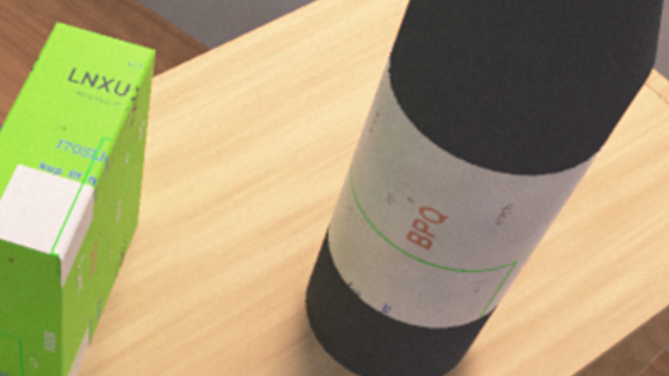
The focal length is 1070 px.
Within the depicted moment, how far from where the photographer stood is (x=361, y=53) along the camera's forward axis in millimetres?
453

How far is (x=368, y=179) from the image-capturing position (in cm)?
30.3

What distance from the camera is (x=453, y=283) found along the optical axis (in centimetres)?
31.1

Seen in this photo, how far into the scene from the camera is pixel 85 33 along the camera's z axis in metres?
0.308

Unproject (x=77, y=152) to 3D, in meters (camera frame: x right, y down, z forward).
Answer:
(-0.068, -0.010, 0.282)

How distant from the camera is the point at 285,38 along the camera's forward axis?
1.475 ft

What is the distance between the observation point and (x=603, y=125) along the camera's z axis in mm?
266

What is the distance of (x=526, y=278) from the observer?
1.313 ft

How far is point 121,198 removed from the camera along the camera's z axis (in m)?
0.325

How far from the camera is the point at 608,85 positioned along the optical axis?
0.837 feet
